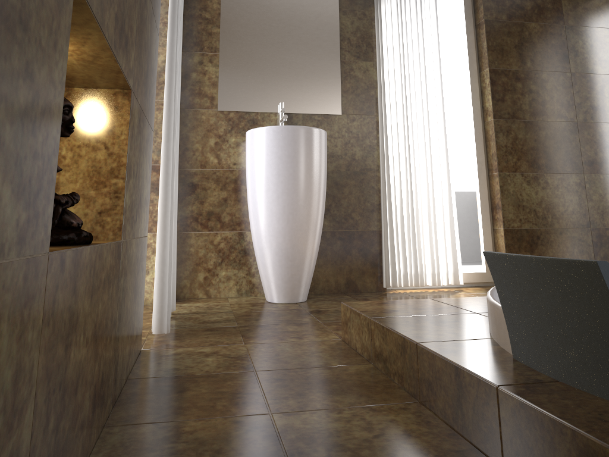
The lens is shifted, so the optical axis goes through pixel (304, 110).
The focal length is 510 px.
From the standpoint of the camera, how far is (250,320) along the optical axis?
216 centimetres

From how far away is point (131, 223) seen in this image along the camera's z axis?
1318 mm

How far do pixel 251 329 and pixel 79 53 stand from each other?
1387 mm

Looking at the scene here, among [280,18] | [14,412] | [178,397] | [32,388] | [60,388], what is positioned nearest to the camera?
[14,412]

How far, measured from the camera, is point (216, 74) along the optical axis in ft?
10.3

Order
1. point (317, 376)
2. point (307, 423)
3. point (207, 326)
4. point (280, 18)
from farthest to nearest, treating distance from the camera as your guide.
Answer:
point (280, 18) → point (207, 326) → point (317, 376) → point (307, 423)

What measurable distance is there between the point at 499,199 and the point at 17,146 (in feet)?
10.7

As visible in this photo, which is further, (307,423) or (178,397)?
(178,397)

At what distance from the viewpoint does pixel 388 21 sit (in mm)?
3431

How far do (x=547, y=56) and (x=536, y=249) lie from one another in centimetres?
133

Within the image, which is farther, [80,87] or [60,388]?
[80,87]

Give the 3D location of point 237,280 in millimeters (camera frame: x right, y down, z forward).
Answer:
(-378, 961, 2902)

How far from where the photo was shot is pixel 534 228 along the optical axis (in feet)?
10.9

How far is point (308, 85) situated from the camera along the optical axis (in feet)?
10.6

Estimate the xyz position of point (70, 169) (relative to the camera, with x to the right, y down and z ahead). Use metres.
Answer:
(-0.54, 0.14, 1.18)

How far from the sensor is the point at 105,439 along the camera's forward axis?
3.15 feet

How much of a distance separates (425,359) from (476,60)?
284cm

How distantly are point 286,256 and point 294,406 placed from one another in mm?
1489

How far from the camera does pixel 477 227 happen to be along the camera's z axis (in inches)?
236

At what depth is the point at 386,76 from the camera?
3328mm

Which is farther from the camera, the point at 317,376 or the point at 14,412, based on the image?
the point at 317,376

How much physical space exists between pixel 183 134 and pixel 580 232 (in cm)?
263

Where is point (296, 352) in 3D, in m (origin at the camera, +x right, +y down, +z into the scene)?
(-0.03, 0.76, 1.60)
